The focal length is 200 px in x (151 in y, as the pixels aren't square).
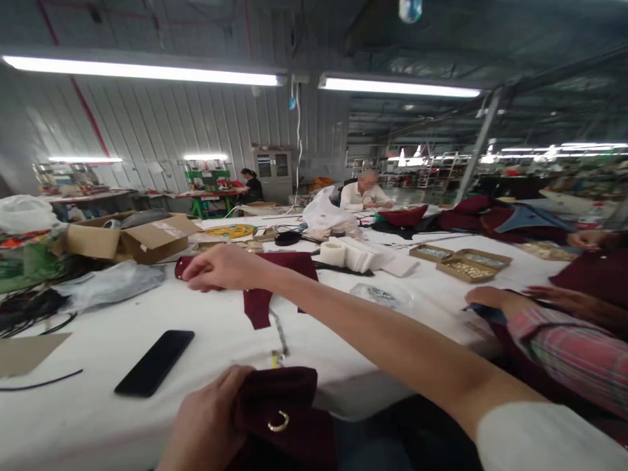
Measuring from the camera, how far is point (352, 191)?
218.0 centimetres

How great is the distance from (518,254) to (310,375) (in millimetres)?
1202

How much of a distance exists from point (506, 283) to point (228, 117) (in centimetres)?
491.3

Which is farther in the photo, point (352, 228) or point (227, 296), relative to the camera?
point (352, 228)

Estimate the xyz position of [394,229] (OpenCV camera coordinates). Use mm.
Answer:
(520, -54, 1407)

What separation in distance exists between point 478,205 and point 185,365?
1819mm

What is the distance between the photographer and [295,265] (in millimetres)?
688

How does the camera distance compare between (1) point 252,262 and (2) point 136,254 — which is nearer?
(1) point 252,262

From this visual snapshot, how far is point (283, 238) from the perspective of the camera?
3.844ft

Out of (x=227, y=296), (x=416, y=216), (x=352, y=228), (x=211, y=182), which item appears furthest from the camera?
(x=211, y=182)

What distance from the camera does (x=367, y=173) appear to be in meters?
1.961

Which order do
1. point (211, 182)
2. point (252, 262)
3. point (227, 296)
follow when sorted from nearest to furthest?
point (252, 262)
point (227, 296)
point (211, 182)

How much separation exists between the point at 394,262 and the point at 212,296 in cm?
70.9

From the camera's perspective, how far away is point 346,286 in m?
0.733

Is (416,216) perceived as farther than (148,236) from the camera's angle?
Yes

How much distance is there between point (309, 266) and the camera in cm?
77.5

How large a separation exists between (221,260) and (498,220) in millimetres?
1524

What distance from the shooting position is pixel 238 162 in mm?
4169

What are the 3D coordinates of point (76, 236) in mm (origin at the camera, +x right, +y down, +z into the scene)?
(-1024, 4, 755)

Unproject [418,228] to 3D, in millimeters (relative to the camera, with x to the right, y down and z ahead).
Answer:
(677, -60, 1428)

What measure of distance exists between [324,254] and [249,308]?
1.352 ft

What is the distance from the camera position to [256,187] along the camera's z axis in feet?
13.124

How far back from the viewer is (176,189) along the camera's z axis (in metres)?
4.618
